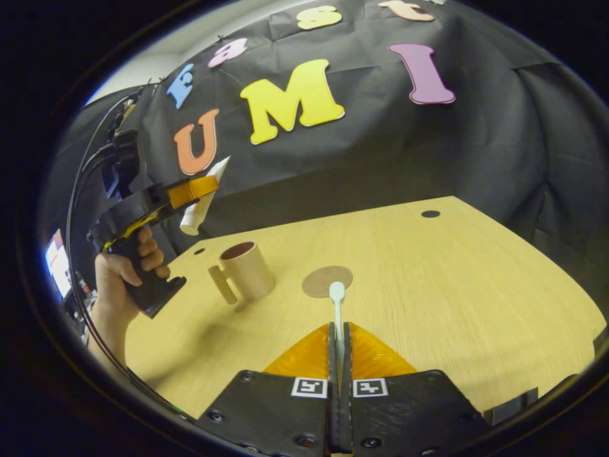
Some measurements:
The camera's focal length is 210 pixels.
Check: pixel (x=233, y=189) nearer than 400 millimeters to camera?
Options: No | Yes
No
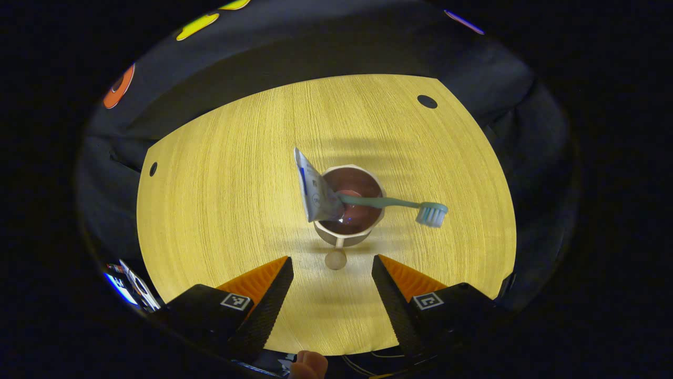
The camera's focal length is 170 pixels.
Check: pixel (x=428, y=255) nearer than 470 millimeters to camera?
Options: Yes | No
Yes
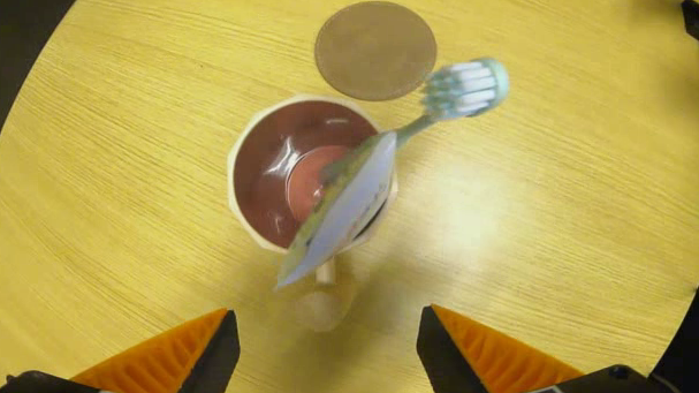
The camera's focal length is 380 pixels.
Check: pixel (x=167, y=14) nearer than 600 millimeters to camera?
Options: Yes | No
Yes
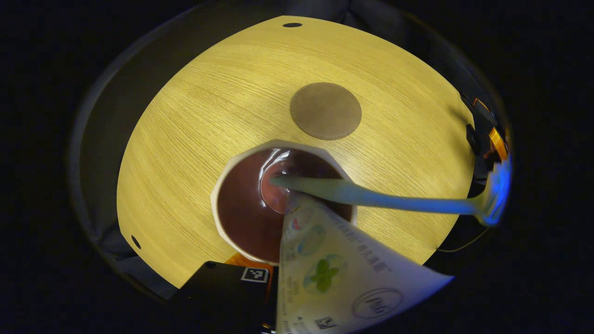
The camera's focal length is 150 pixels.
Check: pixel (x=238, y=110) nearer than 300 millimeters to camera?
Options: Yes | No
Yes
